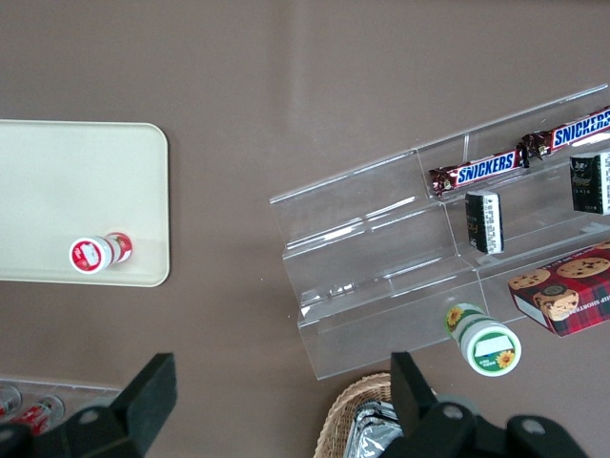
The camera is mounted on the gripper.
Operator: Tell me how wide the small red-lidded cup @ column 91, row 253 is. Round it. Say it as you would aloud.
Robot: two inches
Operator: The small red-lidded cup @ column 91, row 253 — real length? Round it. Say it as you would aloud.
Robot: three inches
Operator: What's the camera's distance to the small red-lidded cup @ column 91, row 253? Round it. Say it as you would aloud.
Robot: twenty-one inches
